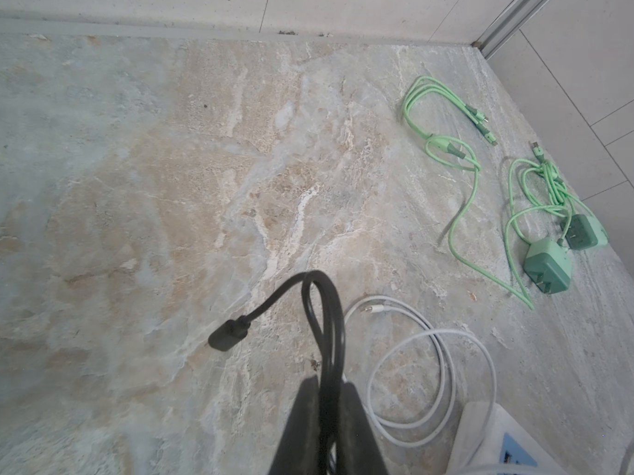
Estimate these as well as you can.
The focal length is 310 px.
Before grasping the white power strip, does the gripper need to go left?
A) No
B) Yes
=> A)
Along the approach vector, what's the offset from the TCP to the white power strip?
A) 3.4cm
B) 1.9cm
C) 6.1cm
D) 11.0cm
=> C)
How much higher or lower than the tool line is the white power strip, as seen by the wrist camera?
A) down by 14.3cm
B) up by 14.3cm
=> A)
